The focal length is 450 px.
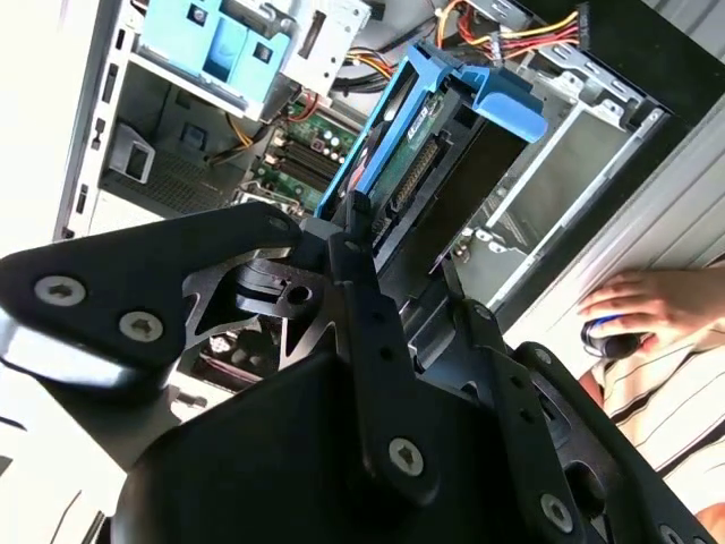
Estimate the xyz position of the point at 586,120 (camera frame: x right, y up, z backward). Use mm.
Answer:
(199, 132, -392)

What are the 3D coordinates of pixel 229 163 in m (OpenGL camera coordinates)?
(-0.140, 0.113, -0.477)

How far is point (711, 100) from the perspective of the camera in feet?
0.91

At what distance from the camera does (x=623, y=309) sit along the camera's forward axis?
0.52 meters

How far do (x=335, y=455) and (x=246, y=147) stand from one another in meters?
0.41

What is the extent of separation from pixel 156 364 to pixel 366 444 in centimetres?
3.3

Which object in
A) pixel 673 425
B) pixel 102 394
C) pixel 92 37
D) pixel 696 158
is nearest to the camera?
pixel 102 394

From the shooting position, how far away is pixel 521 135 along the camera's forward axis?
0.12 m

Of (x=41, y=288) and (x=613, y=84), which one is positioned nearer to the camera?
(x=41, y=288)

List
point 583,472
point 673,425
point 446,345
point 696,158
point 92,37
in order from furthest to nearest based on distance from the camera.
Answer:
1. point 673,425
2. point 696,158
3. point 92,37
4. point 446,345
5. point 583,472

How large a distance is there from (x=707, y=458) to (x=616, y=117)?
60.3 cm

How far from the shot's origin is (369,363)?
8.0cm

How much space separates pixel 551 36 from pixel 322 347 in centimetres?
25.2

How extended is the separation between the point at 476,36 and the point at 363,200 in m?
0.19

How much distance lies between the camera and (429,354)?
136mm

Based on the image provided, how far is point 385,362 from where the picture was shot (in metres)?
0.08

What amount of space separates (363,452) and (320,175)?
0.42 m

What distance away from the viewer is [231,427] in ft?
0.21

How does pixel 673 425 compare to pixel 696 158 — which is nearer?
pixel 696 158

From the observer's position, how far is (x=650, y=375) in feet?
2.32

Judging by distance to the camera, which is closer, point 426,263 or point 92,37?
point 426,263

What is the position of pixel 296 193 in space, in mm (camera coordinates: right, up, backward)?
(-70, 82, -482)

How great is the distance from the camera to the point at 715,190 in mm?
488
